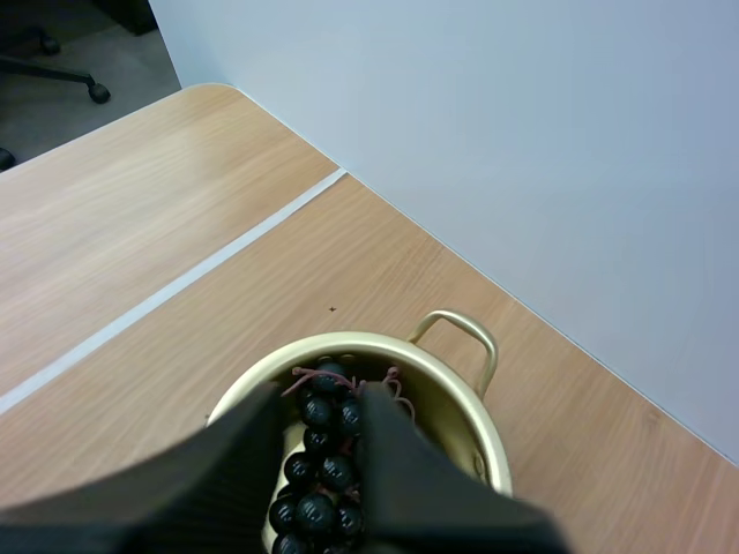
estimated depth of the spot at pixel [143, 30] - 1697 millimetres.
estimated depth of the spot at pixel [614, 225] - 264 millimetres.
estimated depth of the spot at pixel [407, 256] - 393 millimetres.
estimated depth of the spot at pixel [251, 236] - 397 millimetres.
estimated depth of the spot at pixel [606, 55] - 211 millimetres.
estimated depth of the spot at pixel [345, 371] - 265 millimetres.
